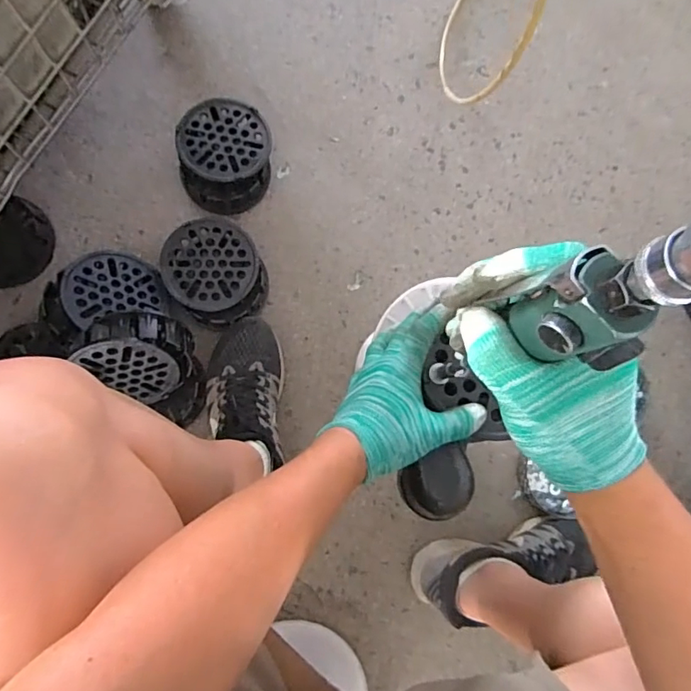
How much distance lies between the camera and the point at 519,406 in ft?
0.84

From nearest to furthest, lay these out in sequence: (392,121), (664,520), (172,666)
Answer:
(172,666) → (664,520) → (392,121)

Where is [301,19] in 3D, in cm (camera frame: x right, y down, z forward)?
(-7.2, -52.8, 80.2)

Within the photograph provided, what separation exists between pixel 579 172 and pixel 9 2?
800 mm

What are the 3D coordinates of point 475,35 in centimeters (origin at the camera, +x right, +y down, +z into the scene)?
(21.6, -51.4, 82.2)

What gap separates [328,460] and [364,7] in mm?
781

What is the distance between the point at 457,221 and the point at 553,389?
1.947ft

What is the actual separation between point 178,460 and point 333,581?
1.449 ft

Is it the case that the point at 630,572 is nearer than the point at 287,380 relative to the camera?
Yes

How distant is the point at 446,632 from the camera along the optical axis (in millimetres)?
731

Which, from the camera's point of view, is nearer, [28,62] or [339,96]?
[28,62]

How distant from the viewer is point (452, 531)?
73.6 cm

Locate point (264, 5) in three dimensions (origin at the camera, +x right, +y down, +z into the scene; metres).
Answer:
(-0.130, -0.547, 0.798)

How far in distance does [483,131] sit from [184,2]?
51.1 cm

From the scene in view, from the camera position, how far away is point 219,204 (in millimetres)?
733

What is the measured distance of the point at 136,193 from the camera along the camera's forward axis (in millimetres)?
748

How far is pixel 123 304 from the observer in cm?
66.6

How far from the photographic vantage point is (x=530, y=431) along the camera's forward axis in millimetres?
262

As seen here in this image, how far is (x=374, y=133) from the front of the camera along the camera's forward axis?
0.79m

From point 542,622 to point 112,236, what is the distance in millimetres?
732

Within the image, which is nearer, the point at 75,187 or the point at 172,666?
the point at 172,666

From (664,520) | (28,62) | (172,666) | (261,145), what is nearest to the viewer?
(172,666)

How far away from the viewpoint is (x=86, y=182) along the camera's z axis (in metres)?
0.74
